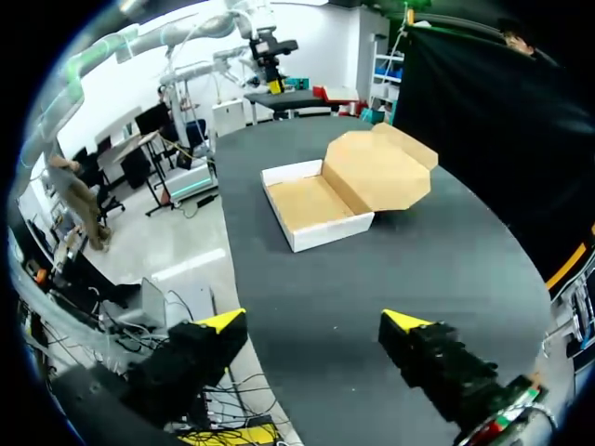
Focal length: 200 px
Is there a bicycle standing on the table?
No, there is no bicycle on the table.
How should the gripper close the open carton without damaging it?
Fold the lid over gently, without crushing it
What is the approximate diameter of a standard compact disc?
About 12 centimetres
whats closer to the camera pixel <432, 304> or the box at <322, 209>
Pixel <432, 304>, I think.
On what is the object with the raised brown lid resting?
On the dark grey table
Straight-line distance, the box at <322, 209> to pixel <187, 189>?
Straight line: 1.64 metres.
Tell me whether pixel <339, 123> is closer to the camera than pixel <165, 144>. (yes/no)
yes
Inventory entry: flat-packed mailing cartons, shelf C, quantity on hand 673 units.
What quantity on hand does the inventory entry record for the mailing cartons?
673 units
